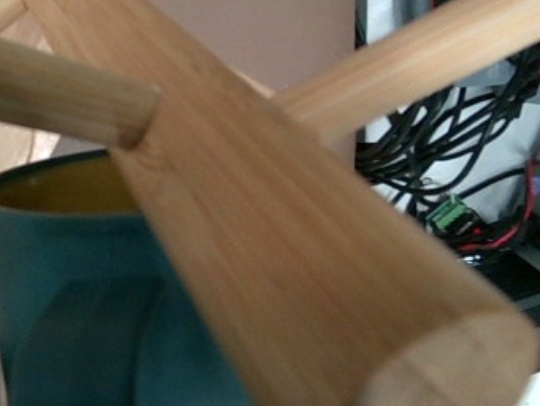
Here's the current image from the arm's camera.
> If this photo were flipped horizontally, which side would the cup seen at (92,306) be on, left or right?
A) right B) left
A)
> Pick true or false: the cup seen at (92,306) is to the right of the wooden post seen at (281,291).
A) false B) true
A)
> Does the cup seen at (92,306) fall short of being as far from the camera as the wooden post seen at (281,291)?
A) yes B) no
B)
